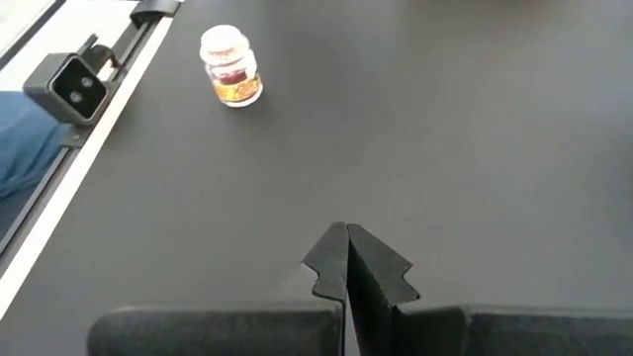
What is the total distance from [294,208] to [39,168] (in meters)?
0.250

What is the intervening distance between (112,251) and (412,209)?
8.65 inches

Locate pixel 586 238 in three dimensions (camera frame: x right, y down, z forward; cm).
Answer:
(17.9, 4.0, 21.2)

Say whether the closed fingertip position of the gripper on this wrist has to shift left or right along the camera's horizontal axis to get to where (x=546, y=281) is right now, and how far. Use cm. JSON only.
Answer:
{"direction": "right", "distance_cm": 13.4}

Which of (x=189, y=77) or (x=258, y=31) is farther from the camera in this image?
(x=258, y=31)

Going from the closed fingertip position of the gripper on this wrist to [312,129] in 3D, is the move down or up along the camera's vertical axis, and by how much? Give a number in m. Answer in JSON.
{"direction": "up", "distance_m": 0.061}

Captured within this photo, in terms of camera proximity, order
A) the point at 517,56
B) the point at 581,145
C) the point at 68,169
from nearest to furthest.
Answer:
1. the point at 581,145
2. the point at 68,169
3. the point at 517,56

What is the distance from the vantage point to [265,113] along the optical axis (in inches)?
11.21

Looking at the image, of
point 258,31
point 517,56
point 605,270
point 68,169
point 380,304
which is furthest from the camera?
point 258,31

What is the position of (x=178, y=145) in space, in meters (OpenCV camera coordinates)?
(-0.120, -0.028, 0.274)

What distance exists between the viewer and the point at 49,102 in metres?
0.255

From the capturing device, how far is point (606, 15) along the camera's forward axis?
317 mm

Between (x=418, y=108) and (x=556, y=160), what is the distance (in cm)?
11.2

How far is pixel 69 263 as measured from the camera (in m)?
0.227

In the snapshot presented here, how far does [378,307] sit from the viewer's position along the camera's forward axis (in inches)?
2.72

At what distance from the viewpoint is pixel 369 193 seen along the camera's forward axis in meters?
0.239

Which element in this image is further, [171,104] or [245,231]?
[171,104]

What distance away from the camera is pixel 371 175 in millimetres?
247

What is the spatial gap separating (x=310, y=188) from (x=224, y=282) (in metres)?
0.090

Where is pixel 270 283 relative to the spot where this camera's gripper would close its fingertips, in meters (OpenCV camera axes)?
(-0.042, 0.050, 0.102)

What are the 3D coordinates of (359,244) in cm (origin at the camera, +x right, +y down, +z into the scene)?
(1.1, 1.8, 8.6)

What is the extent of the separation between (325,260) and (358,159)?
0.608 feet

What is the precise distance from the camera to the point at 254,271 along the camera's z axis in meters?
0.215

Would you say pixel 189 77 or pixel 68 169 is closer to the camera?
pixel 68 169

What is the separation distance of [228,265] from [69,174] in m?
0.167

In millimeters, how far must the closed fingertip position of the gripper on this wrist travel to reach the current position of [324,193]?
133

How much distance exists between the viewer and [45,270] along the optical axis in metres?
0.225
